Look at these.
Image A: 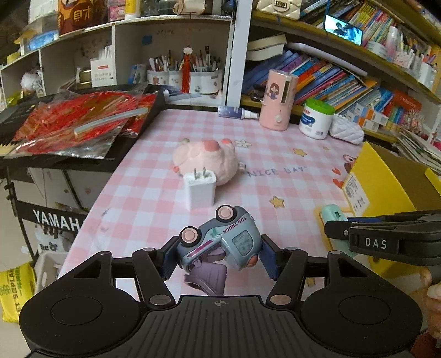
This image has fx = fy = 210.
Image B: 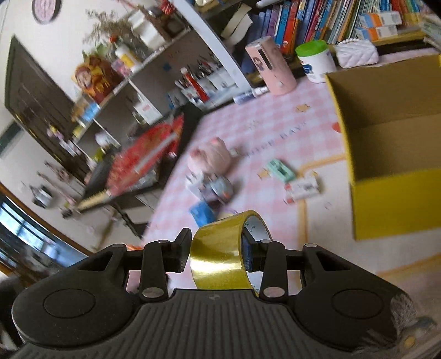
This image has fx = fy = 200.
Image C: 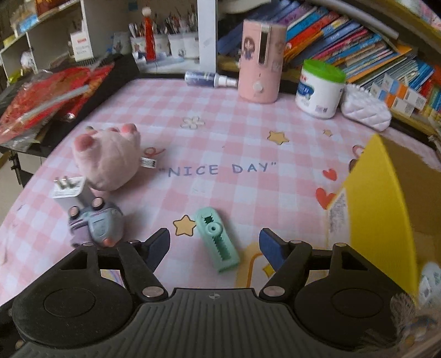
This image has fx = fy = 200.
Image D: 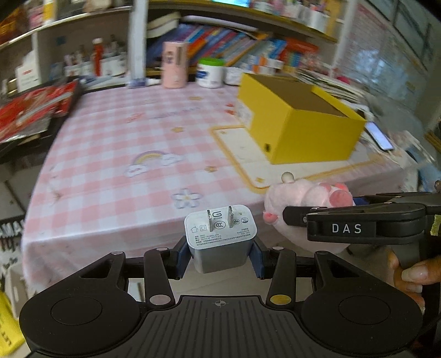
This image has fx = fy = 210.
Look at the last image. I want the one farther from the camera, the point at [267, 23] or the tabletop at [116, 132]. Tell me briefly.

The more distant is the point at [267, 23].

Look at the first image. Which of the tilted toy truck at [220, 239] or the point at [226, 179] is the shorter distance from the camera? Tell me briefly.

The tilted toy truck at [220, 239].

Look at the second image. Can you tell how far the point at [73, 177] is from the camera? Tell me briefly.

Maybe 2152 millimetres.

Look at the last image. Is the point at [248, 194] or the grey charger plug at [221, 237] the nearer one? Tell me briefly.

The grey charger plug at [221, 237] is the nearer one.

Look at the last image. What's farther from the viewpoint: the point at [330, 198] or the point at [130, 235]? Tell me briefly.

Looks like the point at [130, 235].

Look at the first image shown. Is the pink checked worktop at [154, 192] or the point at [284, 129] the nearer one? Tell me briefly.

Looks like the pink checked worktop at [154, 192].

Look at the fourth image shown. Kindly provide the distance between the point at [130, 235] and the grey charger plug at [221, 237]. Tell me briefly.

Just about 190 millimetres.

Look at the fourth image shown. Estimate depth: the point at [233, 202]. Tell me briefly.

It's roughly 307 millimetres from the lens.

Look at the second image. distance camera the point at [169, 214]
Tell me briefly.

485 millimetres, roughly.

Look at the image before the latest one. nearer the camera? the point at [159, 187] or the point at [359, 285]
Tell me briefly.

That would be the point at [359, 285].

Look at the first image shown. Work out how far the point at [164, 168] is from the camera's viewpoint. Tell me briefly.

377 millimetres or so.

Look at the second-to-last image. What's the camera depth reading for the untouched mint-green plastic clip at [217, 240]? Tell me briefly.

194 millimetres.

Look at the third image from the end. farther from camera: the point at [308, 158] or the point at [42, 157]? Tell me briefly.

It would be the point at [42, 157].

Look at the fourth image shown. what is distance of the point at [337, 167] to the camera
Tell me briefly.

I'd estimate 427 millimetres.

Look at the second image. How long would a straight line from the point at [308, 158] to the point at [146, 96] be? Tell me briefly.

I get 761 millimetres.

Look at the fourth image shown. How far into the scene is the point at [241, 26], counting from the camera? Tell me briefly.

The point at [241, 26] sits about 653 millimetres away.

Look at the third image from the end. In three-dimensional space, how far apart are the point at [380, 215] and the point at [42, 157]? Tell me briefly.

Roughly 2761 millimetres.

